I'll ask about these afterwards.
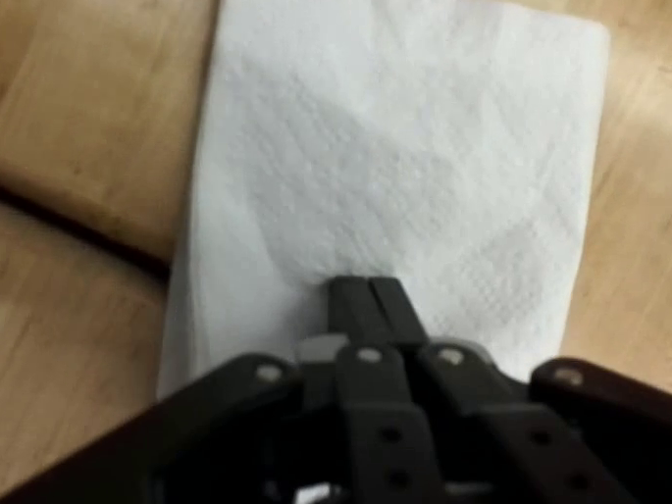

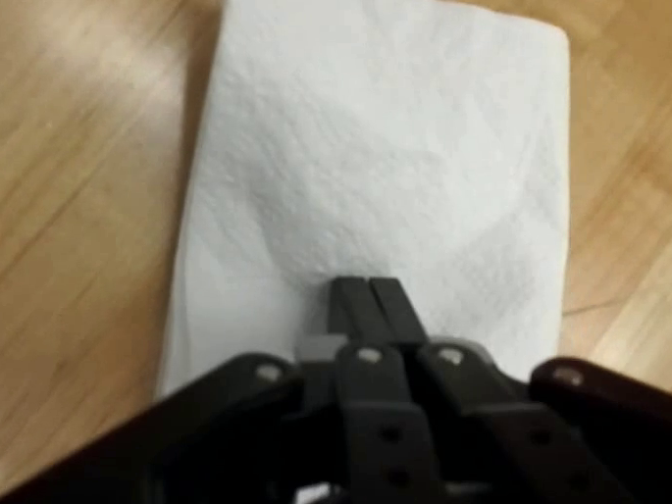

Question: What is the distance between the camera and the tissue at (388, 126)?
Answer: 16.8 cm

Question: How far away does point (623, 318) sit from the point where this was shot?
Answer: 20.4 cm

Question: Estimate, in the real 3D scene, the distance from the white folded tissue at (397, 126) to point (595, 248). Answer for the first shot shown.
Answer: 6.5 cm

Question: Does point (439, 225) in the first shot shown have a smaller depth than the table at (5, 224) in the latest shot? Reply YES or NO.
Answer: NO

